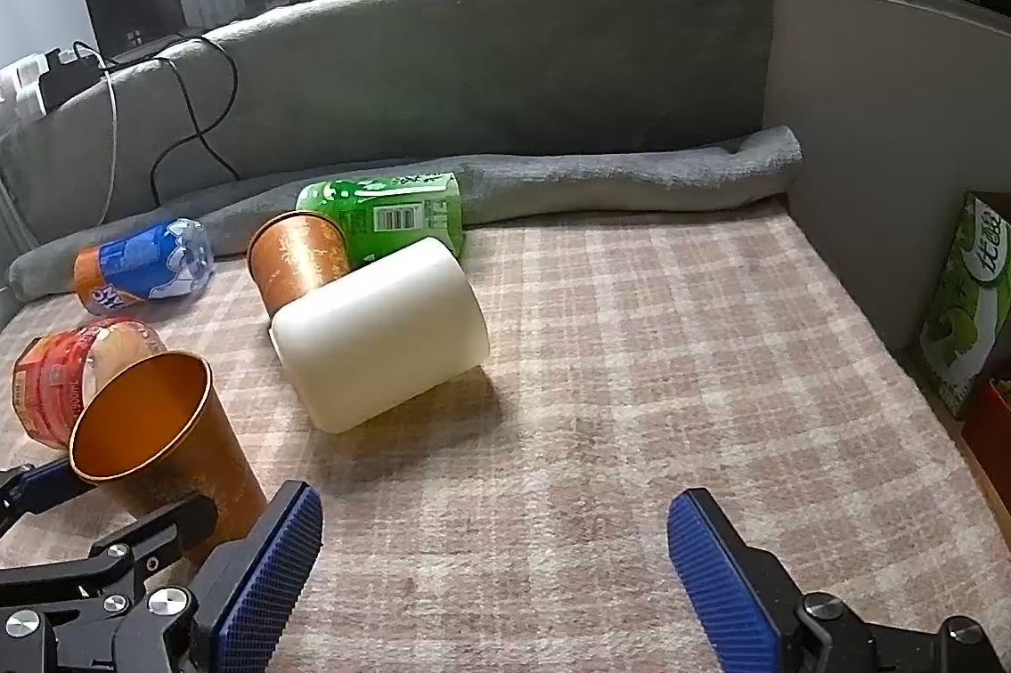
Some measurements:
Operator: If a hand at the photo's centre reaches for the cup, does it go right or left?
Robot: Left.
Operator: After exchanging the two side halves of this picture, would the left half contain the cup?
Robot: No.
